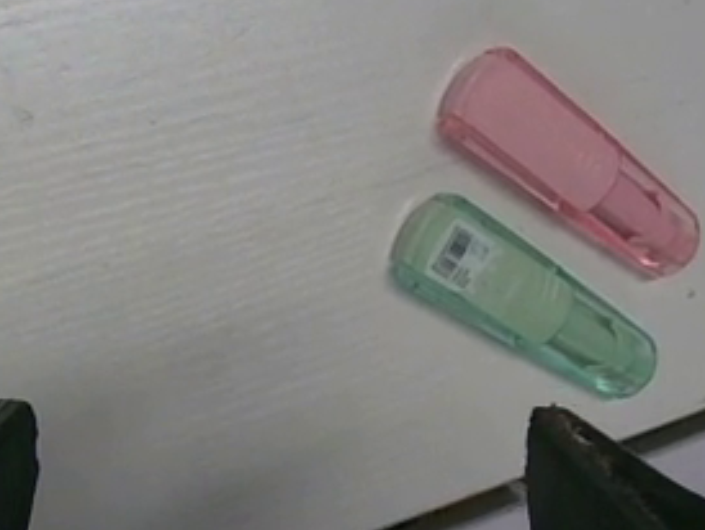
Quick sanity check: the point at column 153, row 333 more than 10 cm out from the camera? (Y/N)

Y

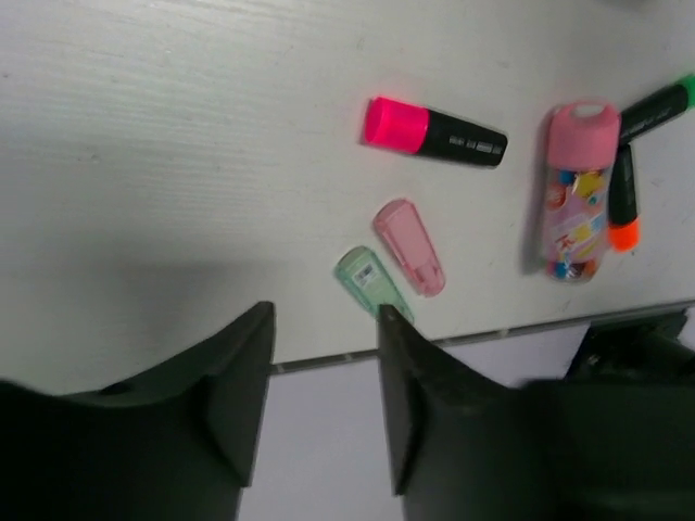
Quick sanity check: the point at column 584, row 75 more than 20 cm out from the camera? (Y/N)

Y

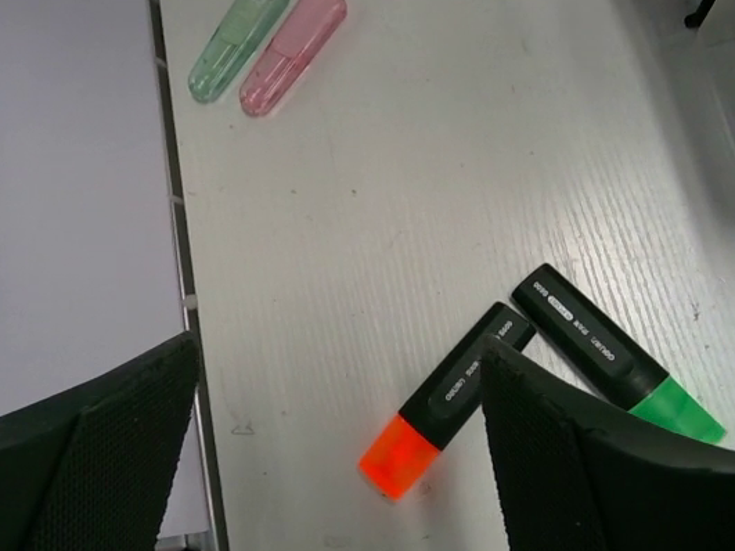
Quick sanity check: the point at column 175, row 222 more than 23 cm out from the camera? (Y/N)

Y

